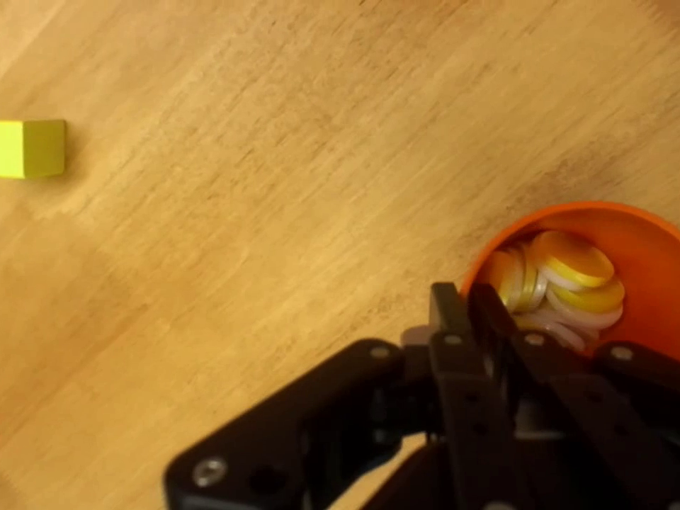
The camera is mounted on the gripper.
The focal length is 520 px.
The range from the camera to the yellow cube at pixel (16, 149) is 27.0 centimetres.
Measured in 3D, the distance from the point at (168, 389) to the yellow cube at pixel (16, 149) is 14.7 centimetres.
The vector from the point at (141, 109) to the point at (283, 88) has a length of 8.0 centimetres.
Measured in 3D, the distance from the point at (246, 352) to the point at (605, 395) is 21.2 centimetres.
The camera sees the point at (246, 352) at a depth of 28.1 centimetres.
In this image, the depth of the point at (63, 419) is roughly 31.6 centimetres.
